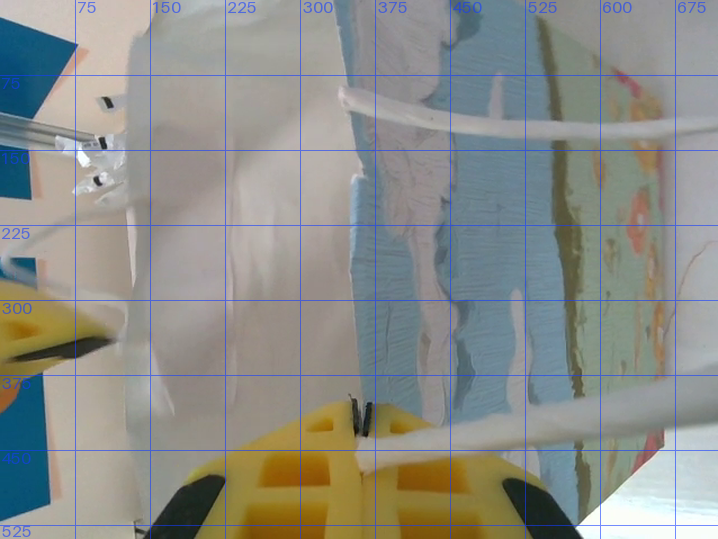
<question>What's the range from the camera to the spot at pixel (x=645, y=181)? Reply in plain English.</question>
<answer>In this image, the depth of the spot at pixel (x=645, y=181) is roughly 257 mm.</answer>
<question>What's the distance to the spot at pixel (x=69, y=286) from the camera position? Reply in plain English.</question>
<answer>From the viewpoint of this photo, the spot at pixel (x=69, y=286) is 805 mm away.</answer>
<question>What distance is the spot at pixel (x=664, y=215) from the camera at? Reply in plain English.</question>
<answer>The spot at pixel (x=664, y=215) appears at a camera distance of 280 mm.</answer>
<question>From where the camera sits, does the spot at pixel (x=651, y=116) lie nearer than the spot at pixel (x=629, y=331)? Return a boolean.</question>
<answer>false</answer>
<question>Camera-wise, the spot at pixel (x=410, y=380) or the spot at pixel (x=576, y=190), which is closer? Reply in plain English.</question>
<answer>Out of the spot at pixel (x=410, y=380) and the spot at pixel (x=576, y=190), closest to the camera is the spot at pixel (x=410, y=380).</answer>
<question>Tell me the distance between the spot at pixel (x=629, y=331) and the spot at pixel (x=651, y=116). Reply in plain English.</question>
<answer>Straight-line distance, the spot at pixel (x=629, y=331) to the spot at pixel (x=651, y=116): 136 mm.</answer>
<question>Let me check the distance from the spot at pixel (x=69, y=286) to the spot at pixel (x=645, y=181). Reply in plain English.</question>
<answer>The segment joining the spot at pixel (x=69, y=286) and the spot at pixel (x=645, y=181) has a length of 894 mm.</answer>
